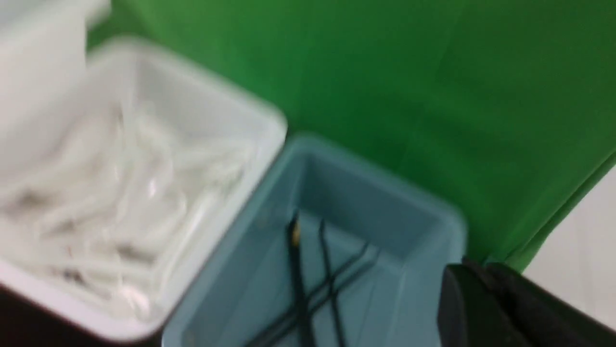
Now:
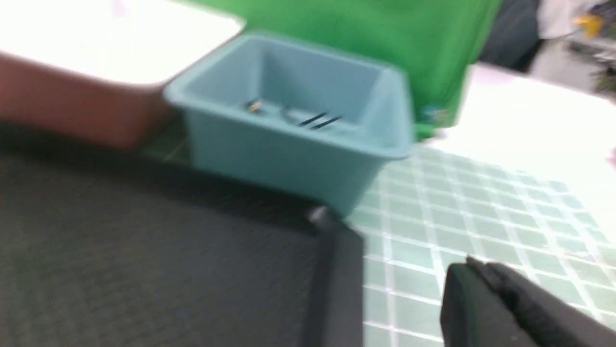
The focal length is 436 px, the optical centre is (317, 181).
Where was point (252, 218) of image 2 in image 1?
out of view
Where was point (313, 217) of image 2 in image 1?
out of view
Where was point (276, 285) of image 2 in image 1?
out of view
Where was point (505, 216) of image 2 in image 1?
out of view
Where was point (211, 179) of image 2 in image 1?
out of view
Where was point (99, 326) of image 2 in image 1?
out of view
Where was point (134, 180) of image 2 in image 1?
out of view
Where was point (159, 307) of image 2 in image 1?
out of view
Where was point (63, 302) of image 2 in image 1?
out of view
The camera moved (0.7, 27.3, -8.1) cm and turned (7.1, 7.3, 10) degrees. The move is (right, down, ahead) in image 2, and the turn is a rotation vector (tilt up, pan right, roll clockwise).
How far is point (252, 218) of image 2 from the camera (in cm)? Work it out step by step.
Same point in image 1: out of view, so can't triangulate
Depth ≈ 40.3 cm
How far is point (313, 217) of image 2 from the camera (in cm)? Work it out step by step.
Same point in image 1: out of view, so can't triangulate
Depth ≈ 41.5 cm
